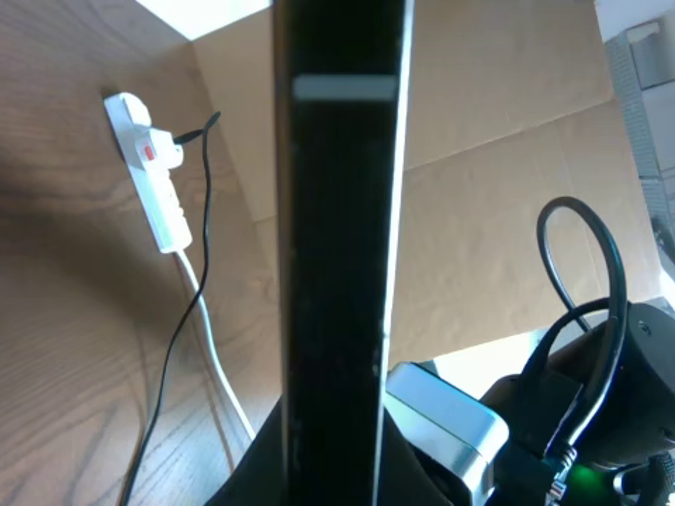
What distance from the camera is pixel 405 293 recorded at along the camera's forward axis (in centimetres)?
96.3

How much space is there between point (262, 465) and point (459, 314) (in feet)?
3.053

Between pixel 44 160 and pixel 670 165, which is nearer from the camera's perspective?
pixel 44 160

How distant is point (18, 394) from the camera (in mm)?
325

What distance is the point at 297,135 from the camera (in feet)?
0.145

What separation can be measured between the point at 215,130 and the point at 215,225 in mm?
269

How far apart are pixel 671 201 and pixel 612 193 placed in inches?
91.20

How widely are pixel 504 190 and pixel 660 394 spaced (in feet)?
2.503

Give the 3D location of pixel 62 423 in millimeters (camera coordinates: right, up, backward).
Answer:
(-217, -135, -354)

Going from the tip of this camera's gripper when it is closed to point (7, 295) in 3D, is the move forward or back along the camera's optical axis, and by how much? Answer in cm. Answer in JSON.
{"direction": "forward", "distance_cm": 24.5}

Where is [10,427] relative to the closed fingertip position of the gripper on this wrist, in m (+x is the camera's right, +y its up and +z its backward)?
(-0.226, -0.088, -0.216)

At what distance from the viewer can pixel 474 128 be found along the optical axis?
2.893 feet

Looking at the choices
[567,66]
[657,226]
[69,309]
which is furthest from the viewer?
[657,226]

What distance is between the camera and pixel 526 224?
0.898m

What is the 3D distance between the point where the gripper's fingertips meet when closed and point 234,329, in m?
0.664

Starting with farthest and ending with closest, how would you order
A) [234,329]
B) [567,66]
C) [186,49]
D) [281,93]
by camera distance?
[186,49] > [567,66] > [234,329] > [281,93]

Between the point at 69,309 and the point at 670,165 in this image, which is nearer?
the point at 69,309

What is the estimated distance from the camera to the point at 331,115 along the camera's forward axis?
0.143 ft

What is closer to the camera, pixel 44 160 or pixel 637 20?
pixel 44 160

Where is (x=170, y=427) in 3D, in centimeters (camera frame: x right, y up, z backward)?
(-18.1, -19.0, -49.1)

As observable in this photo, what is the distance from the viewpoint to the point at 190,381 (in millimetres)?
557

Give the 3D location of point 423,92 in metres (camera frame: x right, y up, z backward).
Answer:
(0.166, 0.310, -0.881)

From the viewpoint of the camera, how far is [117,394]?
42.6 centimetres

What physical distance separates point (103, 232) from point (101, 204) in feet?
0.114

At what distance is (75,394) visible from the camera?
0.375 meters

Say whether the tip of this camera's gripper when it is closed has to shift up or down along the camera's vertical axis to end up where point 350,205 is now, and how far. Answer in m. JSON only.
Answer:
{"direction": "up", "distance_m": 0.039}

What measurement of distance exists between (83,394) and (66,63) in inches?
14.49
